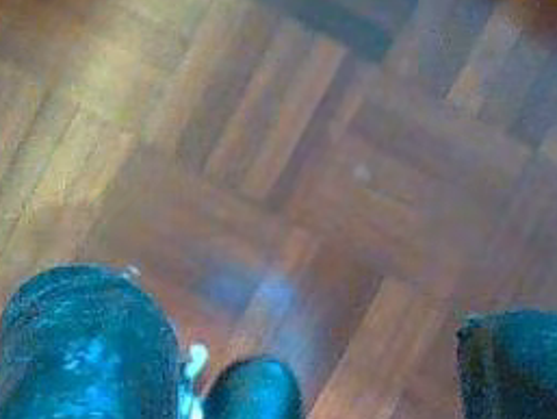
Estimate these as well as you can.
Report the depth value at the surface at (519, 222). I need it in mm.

Its depth is about 652 millimetres.

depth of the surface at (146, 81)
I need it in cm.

Its depth is about 65.5 centimetres.

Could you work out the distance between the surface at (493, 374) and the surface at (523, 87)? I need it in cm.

About 59.7 centimetres apart.

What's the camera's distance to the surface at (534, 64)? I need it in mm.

That's 657 millimetres.

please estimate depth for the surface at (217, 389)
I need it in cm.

63.3 centimetres, roughly.

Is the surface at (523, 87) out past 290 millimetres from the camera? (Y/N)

Y

